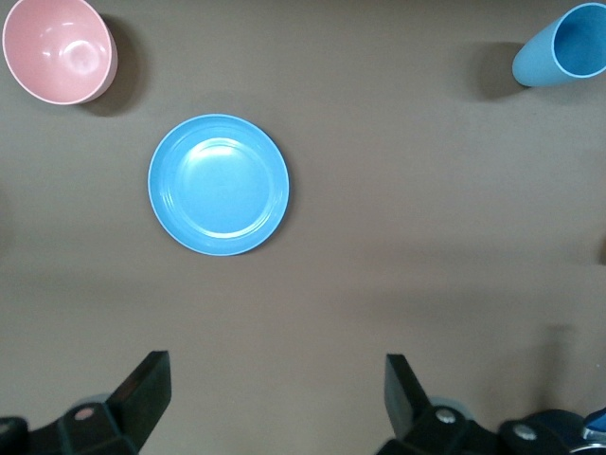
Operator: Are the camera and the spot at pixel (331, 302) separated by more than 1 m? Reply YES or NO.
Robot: NO
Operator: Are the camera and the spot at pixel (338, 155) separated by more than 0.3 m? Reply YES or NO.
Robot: YES
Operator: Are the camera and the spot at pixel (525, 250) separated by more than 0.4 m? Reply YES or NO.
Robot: YES
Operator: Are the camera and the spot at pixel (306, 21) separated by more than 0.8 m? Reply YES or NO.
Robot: NO
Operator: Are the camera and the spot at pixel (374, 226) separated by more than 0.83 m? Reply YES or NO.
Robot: NO
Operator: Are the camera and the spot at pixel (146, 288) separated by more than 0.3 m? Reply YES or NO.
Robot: YES
